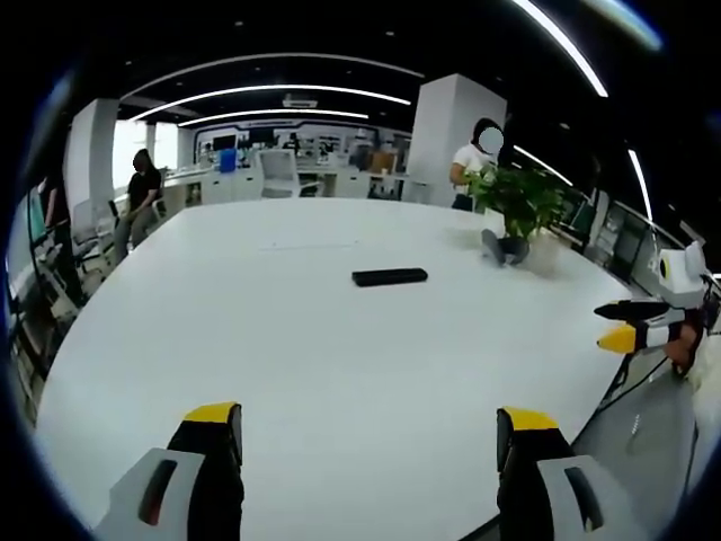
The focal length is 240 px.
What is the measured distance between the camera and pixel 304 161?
272.5 centimetres

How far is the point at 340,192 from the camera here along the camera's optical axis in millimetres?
2386

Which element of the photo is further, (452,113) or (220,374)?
(452,113)

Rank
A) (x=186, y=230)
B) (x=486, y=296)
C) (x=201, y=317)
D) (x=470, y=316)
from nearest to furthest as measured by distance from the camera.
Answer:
(x=201, y=317)
(x=470, y=316)
(x=486, y=296)
(x=186, y=230)

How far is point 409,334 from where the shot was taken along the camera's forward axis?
12.83 inches

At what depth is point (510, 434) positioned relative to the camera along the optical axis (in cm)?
7.3

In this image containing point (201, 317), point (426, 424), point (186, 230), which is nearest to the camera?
point (426, 424)

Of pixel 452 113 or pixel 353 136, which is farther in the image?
pixel 353 136

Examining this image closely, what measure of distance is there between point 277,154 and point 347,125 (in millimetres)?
3714

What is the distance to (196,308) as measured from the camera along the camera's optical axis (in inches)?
11.80

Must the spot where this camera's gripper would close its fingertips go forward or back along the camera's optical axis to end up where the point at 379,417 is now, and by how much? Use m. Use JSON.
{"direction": "forward", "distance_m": 0.088}

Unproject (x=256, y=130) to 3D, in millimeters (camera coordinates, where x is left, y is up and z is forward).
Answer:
(2341, 3202, 3590)

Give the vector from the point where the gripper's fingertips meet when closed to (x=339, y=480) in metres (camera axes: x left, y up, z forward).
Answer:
(0.025, -0.110, 0.027)

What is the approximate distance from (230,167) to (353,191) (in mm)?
1610

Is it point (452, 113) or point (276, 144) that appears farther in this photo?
point (276, 144)

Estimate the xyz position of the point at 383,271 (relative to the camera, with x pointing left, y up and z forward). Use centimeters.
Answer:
(-2.1, 3.4, 45.6)

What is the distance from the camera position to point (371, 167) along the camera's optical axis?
2.639 meters

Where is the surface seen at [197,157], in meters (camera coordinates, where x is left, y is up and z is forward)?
(3.838, 2.896, 3.567)

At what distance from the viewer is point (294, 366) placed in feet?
0.825

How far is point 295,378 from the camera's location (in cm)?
23.9

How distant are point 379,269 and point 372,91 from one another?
4901 millimetres

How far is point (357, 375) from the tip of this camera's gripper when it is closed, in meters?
0.139

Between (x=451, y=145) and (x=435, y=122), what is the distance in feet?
1.433

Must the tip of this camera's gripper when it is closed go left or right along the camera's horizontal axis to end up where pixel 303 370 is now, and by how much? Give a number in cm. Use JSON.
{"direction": "left", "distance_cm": 7.5}

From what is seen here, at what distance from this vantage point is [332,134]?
4.341m

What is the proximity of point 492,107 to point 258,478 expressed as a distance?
11.697ft

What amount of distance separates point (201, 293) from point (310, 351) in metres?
0.234
